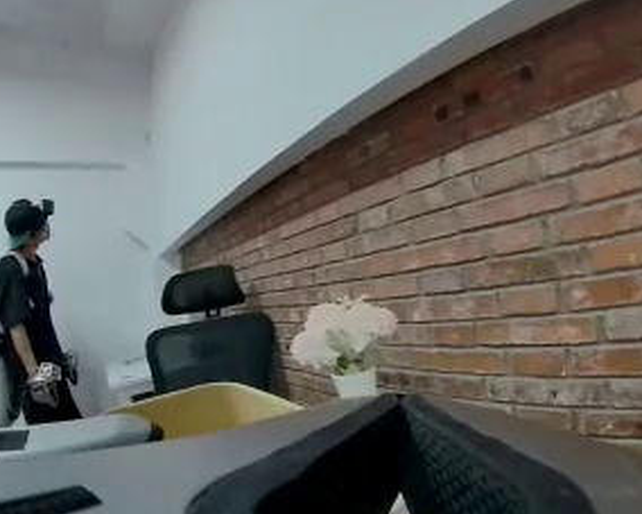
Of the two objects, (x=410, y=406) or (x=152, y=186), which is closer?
(x=410, y=406)

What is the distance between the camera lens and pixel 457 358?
2.273 ft

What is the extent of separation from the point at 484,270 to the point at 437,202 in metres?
0.181

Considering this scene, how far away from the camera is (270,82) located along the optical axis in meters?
0.975

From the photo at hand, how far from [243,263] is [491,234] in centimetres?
121.0

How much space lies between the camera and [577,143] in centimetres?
44.2

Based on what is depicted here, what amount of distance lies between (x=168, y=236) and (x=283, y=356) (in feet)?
4.269

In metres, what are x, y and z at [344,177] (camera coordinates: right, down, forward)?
(0.063, -0.223, 0.948)

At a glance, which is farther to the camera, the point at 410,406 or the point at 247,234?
the point at 247,234

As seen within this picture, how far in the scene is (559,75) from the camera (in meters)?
0.446

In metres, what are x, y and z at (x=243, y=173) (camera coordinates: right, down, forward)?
(-0.273, -0.282, 1.168)

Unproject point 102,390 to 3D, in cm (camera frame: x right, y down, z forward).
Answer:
(-158.5, 95.3, 230.2)

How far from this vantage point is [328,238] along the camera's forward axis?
103.6cm

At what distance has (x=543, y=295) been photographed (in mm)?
523

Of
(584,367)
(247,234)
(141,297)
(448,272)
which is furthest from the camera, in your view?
(141,297)

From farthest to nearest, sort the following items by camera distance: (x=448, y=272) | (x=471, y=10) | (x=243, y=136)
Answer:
(x=243, y=136)
(x=448, y=272)
(x=471, y=10)

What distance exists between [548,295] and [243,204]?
130.0 centimetres

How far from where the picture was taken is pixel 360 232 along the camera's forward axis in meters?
0.912

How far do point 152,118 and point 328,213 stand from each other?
235.1cm

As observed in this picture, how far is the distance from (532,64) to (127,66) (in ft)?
10.574

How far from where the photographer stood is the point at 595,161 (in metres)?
0.422

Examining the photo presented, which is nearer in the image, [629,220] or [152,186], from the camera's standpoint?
[629,220]

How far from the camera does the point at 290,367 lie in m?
1.328
